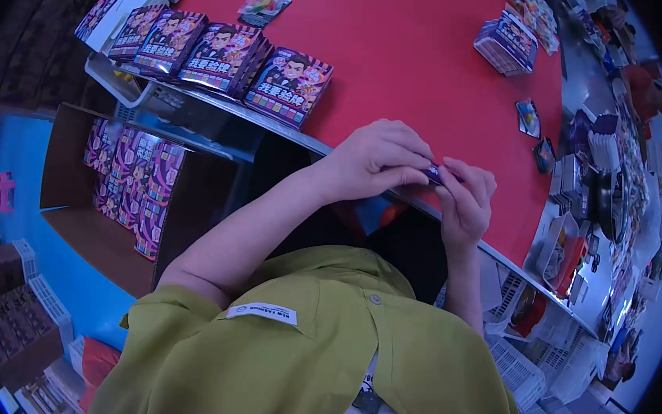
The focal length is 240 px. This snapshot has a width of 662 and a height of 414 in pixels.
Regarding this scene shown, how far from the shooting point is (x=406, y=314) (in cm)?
20.7

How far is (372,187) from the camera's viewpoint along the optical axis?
236 millimetres

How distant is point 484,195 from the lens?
0.237 meters

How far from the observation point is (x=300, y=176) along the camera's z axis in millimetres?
265

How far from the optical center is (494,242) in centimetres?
38.6

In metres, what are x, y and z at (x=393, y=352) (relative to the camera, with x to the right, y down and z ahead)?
(0.055, 0.124, 0.177)

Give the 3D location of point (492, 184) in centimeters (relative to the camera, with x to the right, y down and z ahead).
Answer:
(19.3, -2.8, 24.4)

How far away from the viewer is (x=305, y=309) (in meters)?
0.183

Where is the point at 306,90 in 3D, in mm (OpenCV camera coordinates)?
(-31, -151, 288)

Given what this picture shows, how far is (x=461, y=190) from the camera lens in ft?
0.785

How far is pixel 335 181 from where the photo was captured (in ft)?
0.788

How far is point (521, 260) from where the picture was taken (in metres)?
0.385
